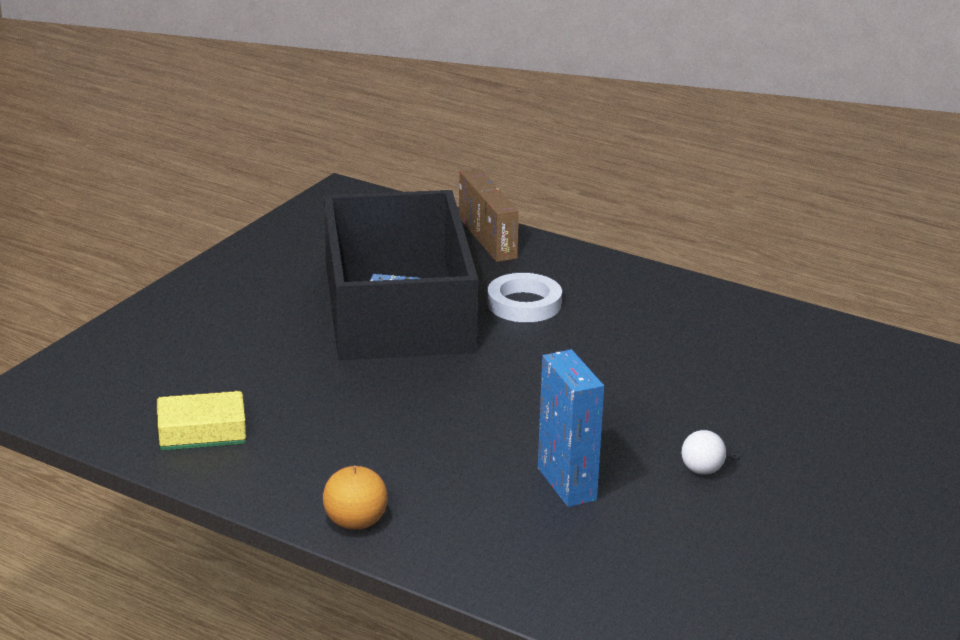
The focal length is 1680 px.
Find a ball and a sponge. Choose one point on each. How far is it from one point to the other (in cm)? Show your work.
Ball: pixel (703, 452), depth ≈ 213.0 cm
Sponge: pixel (201, 420), depth ≈ 218.4 cm
Offset across the image ≈ 64.7 cm
Depth offset = 218.4 - 213.0 = 5.4 cm
Total distance = √(offset across the image² + depth offset²) = √(64.7² + 5.4²) = 64.9 cm
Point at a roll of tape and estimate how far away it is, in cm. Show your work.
Pixel: (524, 308)
Opposite edges: (488, 297), (561, 297)
Apparent size = 561 - 488 = 73 px
Physical size ≈ 11.0 cm
Distance from the camera = focal length · physical size / apparent size = 1680 · 11.0 / 73 = 253.2 cm
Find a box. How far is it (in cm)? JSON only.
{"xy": [488, 214], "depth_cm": 266.9}
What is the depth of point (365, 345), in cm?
239.1
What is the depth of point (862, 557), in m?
2.02
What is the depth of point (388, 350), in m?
2.40
